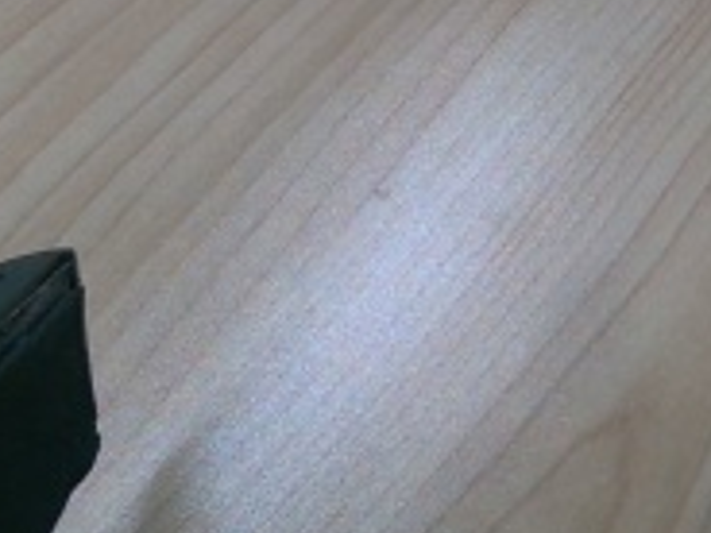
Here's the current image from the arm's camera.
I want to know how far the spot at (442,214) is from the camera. About 0.143 metres.
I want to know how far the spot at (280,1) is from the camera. About 0.168 metres.
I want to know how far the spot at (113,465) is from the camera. About 0.122 metres.
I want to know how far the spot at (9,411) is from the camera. About 0.081 metres.
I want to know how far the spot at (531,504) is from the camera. About 0.118 metres.
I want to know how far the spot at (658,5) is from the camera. About 0.167 metres.
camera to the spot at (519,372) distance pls 0.129 metres or so.
